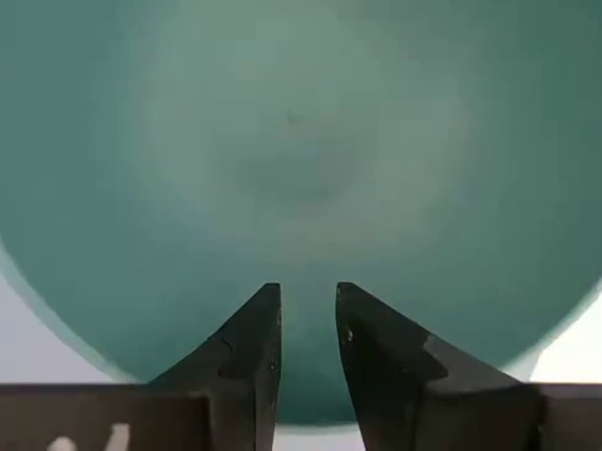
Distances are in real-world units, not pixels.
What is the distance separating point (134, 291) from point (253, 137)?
6.5cm

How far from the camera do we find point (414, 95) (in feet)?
0.47

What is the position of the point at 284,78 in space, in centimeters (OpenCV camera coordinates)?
(-0.6, -5.0, 13.9)

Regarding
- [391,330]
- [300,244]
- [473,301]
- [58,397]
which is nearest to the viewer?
[58,397]

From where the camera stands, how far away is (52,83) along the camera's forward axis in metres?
0.11

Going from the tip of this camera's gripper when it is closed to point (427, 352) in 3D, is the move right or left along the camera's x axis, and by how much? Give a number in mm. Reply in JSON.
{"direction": "right", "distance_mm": 18}

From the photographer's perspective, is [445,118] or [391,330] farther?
[445,118]

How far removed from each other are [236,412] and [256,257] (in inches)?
3.73

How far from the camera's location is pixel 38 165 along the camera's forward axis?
0.332 feet

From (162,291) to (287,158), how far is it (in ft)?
0.20

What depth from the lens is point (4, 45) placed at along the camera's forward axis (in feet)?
0.30

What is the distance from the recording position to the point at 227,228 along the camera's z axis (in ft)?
0.46

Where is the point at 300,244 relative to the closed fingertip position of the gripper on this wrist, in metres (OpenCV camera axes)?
(-0.004, -0.013, 0.034)

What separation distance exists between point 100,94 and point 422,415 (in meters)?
0.12

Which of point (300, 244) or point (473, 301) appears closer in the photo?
point (473, 301)

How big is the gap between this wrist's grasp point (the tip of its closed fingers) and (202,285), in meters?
0.04

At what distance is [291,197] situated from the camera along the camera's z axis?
14.6 centimetres

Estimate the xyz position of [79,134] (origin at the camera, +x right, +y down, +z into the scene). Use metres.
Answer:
(-0.064, -0.026, 0.114)

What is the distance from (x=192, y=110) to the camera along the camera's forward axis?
5.35 inches

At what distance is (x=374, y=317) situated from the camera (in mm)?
83

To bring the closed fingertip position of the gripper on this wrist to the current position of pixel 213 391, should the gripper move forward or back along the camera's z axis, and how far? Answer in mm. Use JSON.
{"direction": "back", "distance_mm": 74}

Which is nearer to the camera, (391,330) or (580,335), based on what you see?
(391,330)

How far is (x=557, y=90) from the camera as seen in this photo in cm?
12.2

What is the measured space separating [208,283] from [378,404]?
0.07m

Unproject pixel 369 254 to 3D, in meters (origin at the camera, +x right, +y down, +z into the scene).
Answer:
(0.023, 0.010, 0.142)

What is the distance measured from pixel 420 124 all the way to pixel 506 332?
0.238ft

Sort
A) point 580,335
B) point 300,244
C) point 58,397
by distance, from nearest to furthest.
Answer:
point 58,397 < point 300,244 < point 580,335
